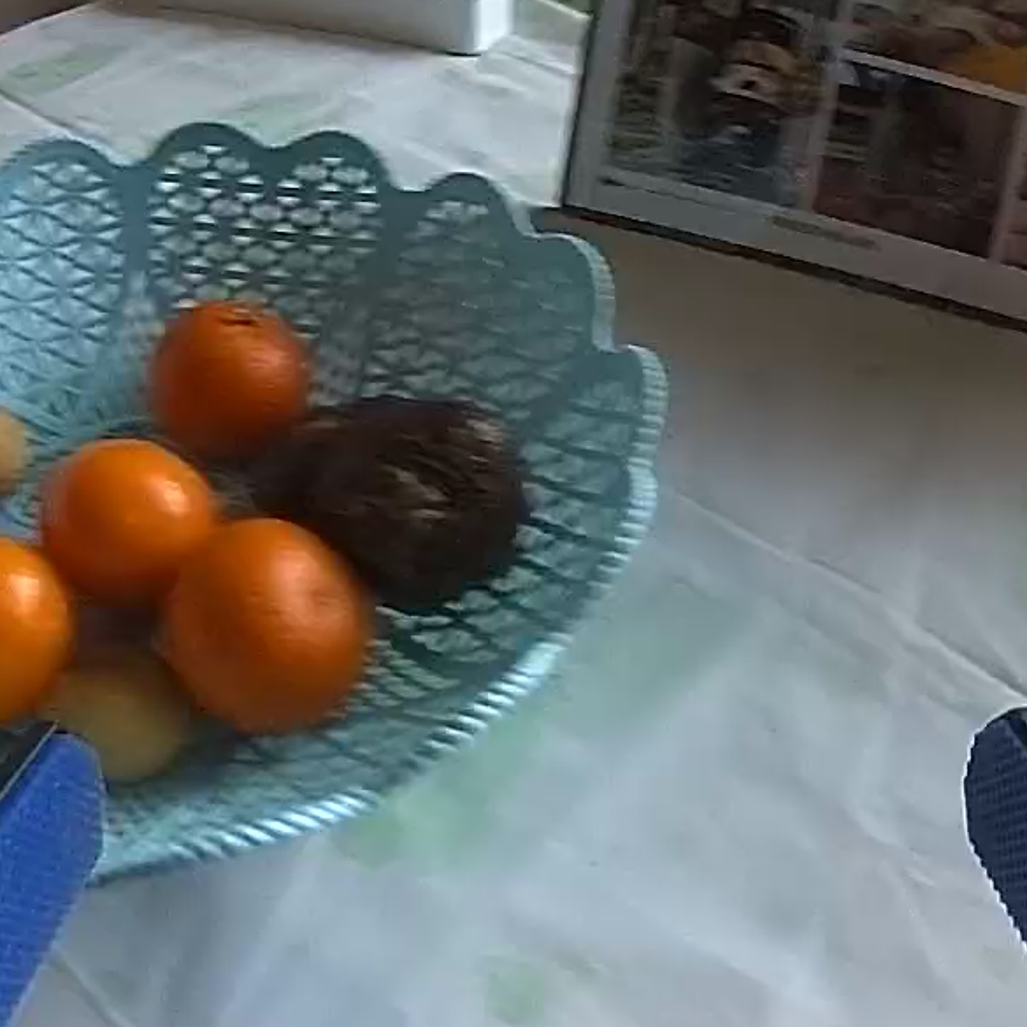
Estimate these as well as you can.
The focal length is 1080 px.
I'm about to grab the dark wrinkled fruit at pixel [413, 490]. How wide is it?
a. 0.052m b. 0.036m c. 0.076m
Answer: b. 0.036m
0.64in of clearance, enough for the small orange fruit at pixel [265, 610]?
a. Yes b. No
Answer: b. No
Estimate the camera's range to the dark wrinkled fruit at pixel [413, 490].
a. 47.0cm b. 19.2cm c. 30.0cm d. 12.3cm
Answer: b. 19.2cm
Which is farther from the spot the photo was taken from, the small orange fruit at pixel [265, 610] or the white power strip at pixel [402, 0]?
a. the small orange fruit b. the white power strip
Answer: b. the white power strip
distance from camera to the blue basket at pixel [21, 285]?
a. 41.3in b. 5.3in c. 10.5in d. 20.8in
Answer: c. 10.5in
